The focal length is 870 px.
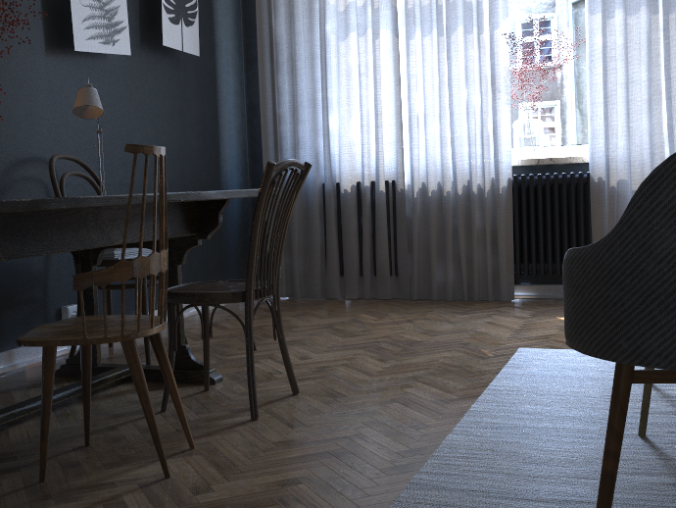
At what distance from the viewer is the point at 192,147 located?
519 centimetres

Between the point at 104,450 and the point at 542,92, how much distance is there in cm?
382

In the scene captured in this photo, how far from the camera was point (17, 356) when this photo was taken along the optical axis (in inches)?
146

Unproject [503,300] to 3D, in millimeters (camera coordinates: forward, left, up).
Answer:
(5152, -971, -273)

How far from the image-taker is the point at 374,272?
18.0 feet

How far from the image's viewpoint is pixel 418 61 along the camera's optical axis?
524 centimetres

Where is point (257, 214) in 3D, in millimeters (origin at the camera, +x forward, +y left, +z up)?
(2717, 254, 125)

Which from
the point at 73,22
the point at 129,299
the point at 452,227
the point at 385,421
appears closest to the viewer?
the point at 385,421

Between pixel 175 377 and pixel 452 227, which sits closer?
pixel 175 377

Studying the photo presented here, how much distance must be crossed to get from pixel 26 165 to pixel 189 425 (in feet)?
5.61

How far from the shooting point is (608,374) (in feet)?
10.4

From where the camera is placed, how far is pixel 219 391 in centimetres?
314

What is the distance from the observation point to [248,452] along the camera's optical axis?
241cm

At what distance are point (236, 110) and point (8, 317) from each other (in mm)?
2483

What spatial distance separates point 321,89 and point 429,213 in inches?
41.2

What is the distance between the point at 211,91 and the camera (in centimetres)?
541

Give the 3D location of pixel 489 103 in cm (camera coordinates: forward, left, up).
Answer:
(513, -89, 89)

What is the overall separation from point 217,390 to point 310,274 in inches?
97.9

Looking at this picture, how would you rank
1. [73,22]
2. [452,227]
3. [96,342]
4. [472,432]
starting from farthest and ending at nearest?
[452,227] → [73,22] → [472,432] → [96,342]

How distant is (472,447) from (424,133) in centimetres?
316

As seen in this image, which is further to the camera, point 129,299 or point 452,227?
point 452,227

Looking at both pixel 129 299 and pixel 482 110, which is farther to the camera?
pixel 482 110

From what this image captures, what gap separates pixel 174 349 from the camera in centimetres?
287
